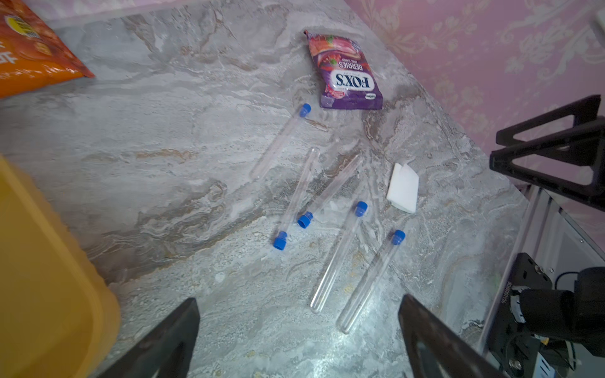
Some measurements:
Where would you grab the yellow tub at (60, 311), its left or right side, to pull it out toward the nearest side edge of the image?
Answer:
Left
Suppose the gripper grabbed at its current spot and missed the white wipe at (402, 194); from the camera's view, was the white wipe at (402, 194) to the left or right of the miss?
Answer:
Right
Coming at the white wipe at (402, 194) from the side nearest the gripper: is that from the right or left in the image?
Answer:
Left
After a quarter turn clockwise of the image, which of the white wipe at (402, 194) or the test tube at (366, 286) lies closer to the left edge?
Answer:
The test tube
